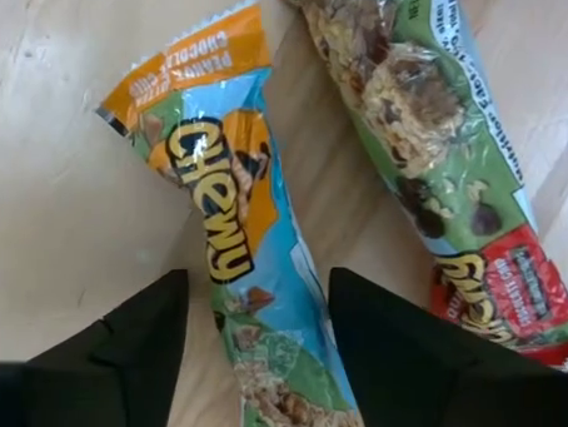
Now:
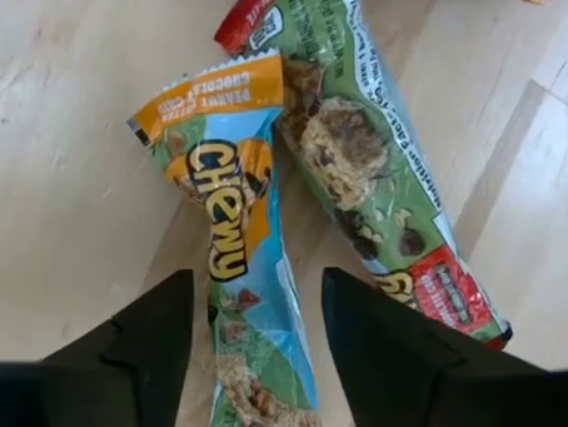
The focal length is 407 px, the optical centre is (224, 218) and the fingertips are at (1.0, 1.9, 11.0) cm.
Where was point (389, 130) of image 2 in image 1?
[467, 86]
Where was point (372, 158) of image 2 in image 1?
[445, 118]
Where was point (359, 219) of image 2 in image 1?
[426, 190]
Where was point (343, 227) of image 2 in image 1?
[404, 198]
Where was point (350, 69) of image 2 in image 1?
[426, 10]
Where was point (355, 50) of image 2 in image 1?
out of view
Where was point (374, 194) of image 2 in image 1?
[445, 161]
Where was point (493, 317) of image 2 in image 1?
out of view
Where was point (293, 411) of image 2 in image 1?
[329, 414]
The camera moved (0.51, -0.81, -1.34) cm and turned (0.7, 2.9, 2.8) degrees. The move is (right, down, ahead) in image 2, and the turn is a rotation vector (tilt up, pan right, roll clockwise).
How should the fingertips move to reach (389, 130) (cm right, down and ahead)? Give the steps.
Same point in image 1: (467, 86)
Lens distortion: small
With the camera's turn undone = (467, 86) rotated by (-0.7, -2.9, -2.8) degrees = (433, 84)
Parallax in y = 84 - 130 = -46 px
Pixels from centre = 84 - 218 = -134 px
Depth = (focal length * move down - pixels from centre * move ahead) / parallax = (407 * (-0.81) - (-134) * (-1.34)) / (-46) = (-329.67 - 179.56) / (-46) = -509.23 / (-46) = 11.1 cm
Right of the camera = (x - centre x) * depth / focal length = (389 - 224) * 11.1 / 407 = 4.5 cm
Down from the camera = (y - centre y) * depth / focal length = (130 - 218) * 11.1 / 407 = -2.4 cm
From the fingertips = (right, down, depth) - fingertips = (4.5, -2.4, 11.1) - (1.0, 1.9, 11.0) = (3.5, -4.3, 0.1) cm
Between the fingers? no
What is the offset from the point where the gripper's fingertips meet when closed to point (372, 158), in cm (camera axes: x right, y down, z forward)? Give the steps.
Same point in image 1: (445, 118)
Lens distortion: small
With the camera's turn undone = (445, 118) rotated by (-0.7, -2.9, -2.8) degrees = (414, 116)
Parallax in x = 414 - 372 = 42 px
Pixels from centre = 414 - 224 = 190 px
Depth = (focal length * move right - pixels from centre * move ahead) / parallax = (407 * 0.51 - 190 * (-1.34)) / 42 = (207.57 - (-254.6)) / 42 = 462.17 / 42 = 11.0 cm
Right of the camera = (x - centre x) * depth / focal length = (372 - 224) * 11.0 / 407 = 4.0 cm
Down from the camera = (y - centre y) * depth / focal length = (158 - 218) * 11.0 / 407 = -1.6 cm
From the fingertips = (right, down, depth) - fingertips = (4.0, -1.6, 11.0) - (1.0, 1.9, 11.0) = (3.0, -3.5, 0.0) cm
Between the fingers? no
